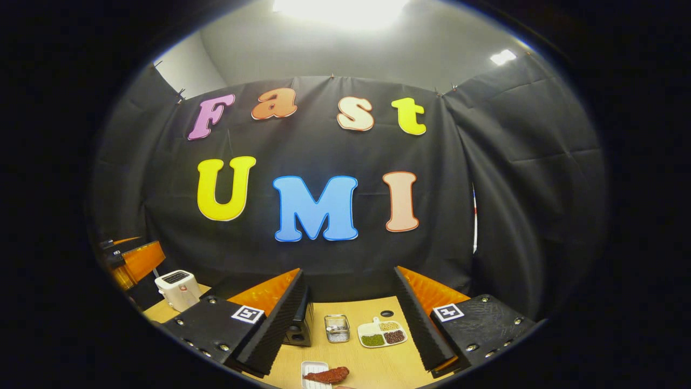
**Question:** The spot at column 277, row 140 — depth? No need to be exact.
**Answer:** 67 centimetres

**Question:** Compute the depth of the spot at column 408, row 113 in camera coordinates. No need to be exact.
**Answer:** 83 centimetres

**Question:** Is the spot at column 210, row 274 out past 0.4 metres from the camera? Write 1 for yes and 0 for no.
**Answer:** 1

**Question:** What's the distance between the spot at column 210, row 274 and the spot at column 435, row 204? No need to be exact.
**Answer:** 118 centimetres

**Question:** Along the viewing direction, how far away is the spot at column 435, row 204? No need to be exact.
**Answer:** 78 centimetres

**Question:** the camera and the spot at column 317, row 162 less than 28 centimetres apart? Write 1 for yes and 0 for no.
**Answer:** 0

